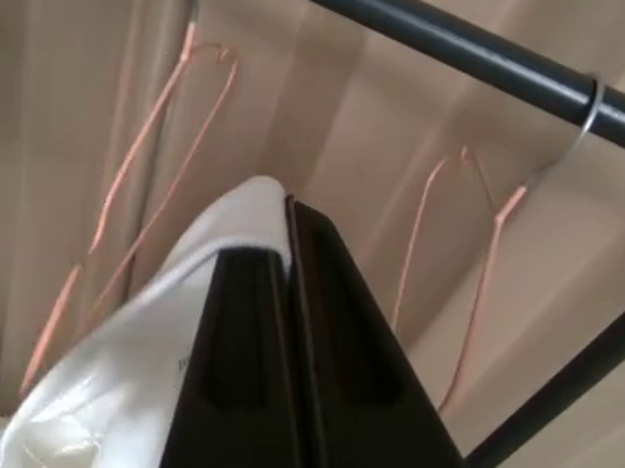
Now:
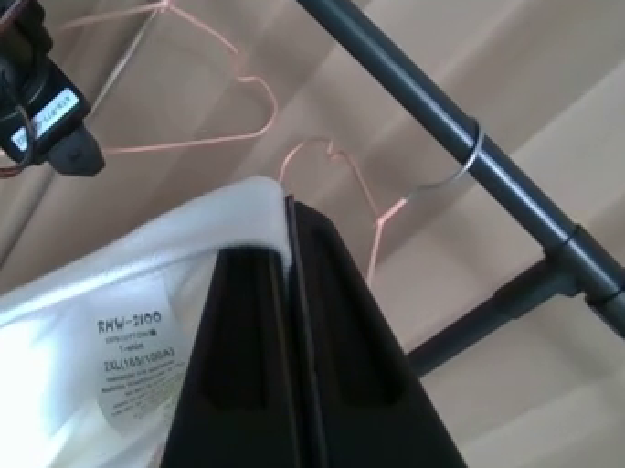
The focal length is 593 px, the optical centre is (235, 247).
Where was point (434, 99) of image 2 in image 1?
[532, 68]
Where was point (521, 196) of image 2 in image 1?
out of view
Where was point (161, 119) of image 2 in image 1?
[220, 151]
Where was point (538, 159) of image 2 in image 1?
out of view
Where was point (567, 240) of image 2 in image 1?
out of view
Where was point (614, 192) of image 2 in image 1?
out of view
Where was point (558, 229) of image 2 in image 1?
out of view
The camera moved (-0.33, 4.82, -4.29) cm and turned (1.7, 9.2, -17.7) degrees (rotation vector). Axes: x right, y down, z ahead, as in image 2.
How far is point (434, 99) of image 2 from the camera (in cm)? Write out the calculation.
Same point in image 1: (532, 68)
Lens distortion: small
With the camera's turn undone = (532, 68) rotated by (-1.7, -9.2, 17.7) degrees = (455, 175)
Disparity in y = 175 − 99 = 76 px
Pixels from centre = 175 − 247 = -72 px
Depth = (focal length × move down − pixels from centre × move ahead) / disparity = (593 × 4.82 − (-72) × (-4.29)) / 76 = (2858.26 − 308.88) / 76 = 2549.38 / 76 = 33.5 cm
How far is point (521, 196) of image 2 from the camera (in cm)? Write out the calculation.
Same point in image 1: out of view, so can't triangulate
Estimated depth ≈ 33.2 cm
